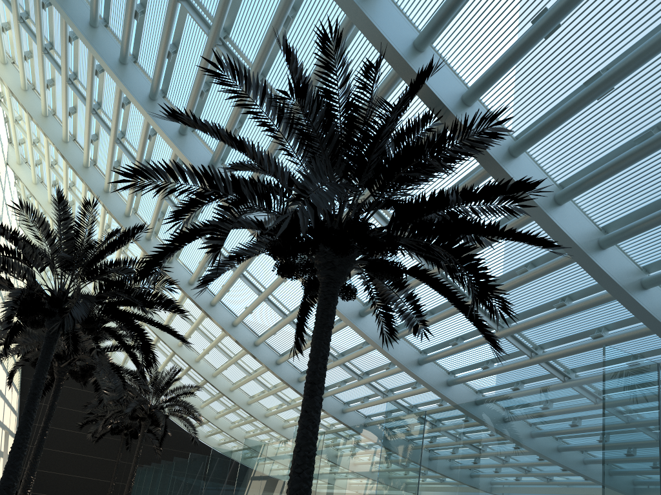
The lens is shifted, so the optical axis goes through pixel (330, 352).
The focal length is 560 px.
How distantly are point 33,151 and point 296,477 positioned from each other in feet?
64.7

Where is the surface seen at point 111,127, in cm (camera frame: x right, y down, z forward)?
(-567, -582, 1456)

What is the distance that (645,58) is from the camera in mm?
6055

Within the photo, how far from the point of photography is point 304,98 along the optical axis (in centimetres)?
532

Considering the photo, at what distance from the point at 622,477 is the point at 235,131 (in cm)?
1026

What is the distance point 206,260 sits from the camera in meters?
16.1

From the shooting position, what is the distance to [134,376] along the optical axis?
677 inches

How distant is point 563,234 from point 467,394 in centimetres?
680

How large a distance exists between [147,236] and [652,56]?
584 inches

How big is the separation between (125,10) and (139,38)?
0.98m

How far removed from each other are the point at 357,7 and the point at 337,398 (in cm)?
1375

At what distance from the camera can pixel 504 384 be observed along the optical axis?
13.6m

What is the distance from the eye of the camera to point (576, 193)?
7.75m

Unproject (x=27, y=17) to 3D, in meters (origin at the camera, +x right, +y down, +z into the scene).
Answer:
(-8.02, -8.86, 14.89)

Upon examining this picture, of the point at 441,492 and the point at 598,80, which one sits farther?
the point at 598,80

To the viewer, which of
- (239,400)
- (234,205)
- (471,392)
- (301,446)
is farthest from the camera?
(239,400)

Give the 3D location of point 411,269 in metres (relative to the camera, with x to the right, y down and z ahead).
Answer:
(1.05, -1.07, 7.29)

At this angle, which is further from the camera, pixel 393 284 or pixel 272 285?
pixel 272 285

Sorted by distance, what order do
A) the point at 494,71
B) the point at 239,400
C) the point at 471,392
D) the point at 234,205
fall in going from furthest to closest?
the point at 239,400 > the point at 471,392 > the point at 494,71 > the point at 234,205

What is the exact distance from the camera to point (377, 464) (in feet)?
23.3

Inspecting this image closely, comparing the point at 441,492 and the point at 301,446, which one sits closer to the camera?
the point at 441,492

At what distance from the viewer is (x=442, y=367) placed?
1422 centimetres

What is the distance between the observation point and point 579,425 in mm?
4348
